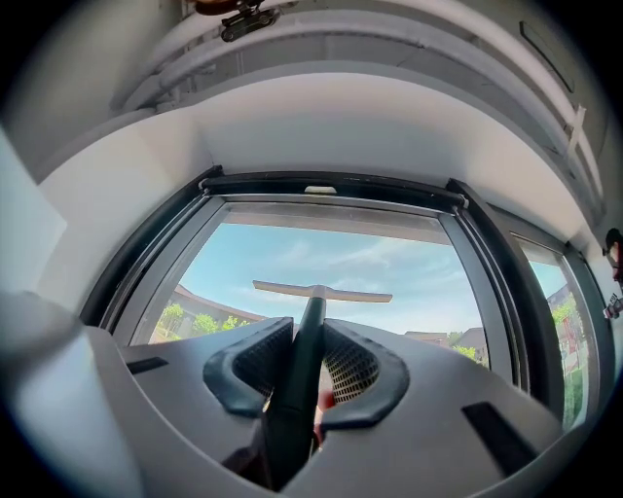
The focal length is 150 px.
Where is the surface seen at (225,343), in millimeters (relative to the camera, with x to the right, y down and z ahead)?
(-40, 47, 58)

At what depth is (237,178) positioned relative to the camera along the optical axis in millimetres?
399

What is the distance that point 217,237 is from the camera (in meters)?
0.41

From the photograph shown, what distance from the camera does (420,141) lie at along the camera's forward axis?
32.1cm

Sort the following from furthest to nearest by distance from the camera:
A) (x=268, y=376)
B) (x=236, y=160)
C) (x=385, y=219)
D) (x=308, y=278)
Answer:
(x=236, y=160)
(x=385, y=219)
(x=308, y=278)
(x=268, y=376)

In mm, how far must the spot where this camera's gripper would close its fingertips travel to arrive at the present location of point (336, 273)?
221

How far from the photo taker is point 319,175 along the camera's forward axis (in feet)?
1.19

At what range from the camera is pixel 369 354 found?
0.185 feet

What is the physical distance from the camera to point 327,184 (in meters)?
0.35

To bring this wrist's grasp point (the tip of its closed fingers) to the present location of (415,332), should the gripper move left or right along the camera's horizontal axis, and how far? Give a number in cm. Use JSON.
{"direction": "right", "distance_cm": 20.1}

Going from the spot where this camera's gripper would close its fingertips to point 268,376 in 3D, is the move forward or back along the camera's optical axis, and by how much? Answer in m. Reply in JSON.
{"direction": "back", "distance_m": 0.038}

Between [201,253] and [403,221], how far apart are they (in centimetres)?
61.6

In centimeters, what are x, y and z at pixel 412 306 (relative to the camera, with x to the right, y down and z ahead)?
(20.9, 12.3, 25.1)

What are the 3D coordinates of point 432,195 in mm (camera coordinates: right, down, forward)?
(323, -133, 309)

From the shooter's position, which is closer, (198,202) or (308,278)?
(308,278)

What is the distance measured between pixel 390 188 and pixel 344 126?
0.23 m

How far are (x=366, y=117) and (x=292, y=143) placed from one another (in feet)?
0.78

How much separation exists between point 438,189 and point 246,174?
0.56 m

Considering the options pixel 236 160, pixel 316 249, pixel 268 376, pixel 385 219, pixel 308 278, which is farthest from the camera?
pixel 236 160

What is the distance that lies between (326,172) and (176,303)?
51.8cm

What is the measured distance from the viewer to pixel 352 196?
35.0 cm

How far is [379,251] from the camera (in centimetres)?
34.4

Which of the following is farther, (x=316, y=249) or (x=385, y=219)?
(x=385, y=219)

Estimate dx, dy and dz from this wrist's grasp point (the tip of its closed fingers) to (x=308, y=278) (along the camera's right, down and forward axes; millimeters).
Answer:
(4, 17, 207)

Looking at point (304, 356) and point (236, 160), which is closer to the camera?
point (304, 356)

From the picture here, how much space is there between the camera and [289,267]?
334mm

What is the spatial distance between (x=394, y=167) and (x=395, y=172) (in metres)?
0.02
